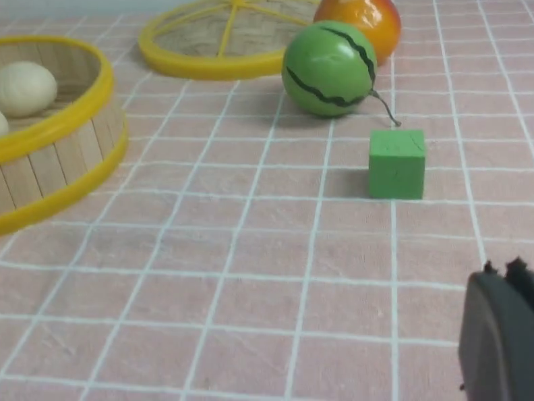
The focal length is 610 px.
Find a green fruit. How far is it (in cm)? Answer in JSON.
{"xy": [331, 62], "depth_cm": 46.9}
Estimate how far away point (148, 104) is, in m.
0.574
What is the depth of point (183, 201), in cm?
42.9
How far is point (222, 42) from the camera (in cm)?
62.6
